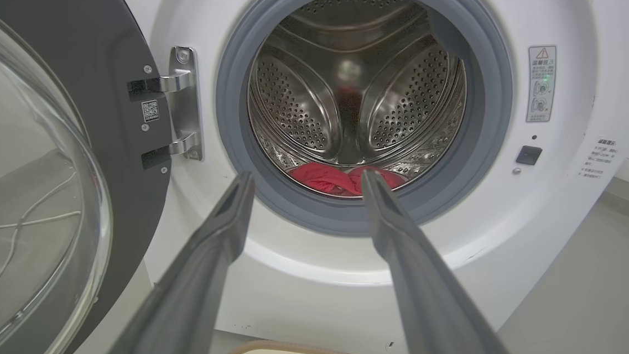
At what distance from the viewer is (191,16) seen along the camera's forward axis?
0.924 ft

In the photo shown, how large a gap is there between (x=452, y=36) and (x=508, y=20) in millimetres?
61

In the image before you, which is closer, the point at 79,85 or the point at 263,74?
the point at 79,85

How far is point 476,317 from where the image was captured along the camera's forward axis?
0.054 metres

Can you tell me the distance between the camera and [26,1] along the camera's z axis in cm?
16.5

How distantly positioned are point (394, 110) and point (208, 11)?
1.746 feet

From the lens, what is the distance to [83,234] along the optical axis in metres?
0.216

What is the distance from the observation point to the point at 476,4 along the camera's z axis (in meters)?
0.243

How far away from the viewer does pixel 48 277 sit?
246mm

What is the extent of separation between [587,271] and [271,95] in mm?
1110

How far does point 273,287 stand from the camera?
46.1 cm

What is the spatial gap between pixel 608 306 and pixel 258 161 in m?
1.034

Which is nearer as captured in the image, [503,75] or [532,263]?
[503,75]

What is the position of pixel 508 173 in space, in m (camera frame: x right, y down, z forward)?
(0.238, -0.004, 0.332)

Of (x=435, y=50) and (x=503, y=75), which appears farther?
(x=435, y=50)

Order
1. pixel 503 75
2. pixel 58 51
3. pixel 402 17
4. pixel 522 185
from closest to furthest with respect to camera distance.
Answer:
pixel 58 51 < pixel 503 75 < pixel 522 185 < pixel 402 17

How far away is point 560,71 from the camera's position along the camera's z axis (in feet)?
0.875

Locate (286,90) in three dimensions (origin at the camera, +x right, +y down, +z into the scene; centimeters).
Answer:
(-7.4, -22.3, 69.6)

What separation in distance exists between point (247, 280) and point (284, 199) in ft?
0.550

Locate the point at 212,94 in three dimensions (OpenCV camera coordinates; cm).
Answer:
(-12.3, -10.0, 32.4)

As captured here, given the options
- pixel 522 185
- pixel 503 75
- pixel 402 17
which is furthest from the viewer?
pixel 402 17

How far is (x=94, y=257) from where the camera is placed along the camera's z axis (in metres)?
0.198

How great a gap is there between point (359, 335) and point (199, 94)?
19.00 inches
